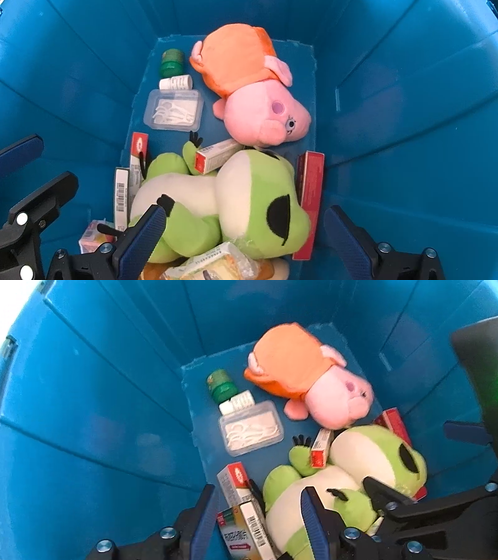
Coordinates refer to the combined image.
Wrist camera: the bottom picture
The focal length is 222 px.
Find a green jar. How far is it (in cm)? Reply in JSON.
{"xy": [221, 385], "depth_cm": 30.3}
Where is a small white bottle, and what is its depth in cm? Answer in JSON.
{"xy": [237, 404], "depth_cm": 30.3}
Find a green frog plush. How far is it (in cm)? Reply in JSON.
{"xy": [349, 475], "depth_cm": 22.2}
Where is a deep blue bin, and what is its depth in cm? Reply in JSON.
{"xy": [96, 393], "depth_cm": 13.7}
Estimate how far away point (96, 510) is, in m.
0.106
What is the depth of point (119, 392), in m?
0.169
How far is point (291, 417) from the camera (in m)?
0.293
